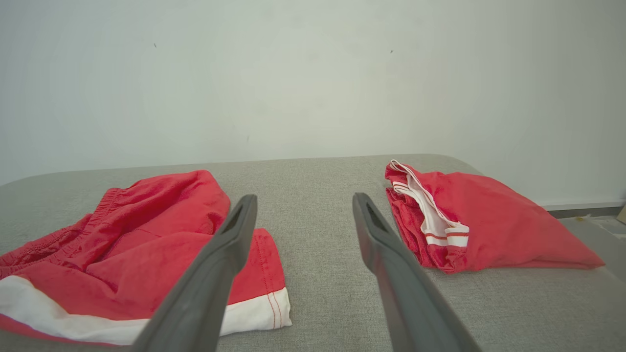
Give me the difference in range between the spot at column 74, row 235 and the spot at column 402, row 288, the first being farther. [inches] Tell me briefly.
Roughly 8.0 inches farther from the camera.
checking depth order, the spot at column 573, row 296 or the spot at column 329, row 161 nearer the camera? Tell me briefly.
The spot at column 573, row 296, I think.
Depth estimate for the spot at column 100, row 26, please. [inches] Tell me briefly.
21.4 inches, roughly.
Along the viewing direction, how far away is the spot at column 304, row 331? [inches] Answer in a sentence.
The camera is 7.9 inches from the spot at column 304, row 331.
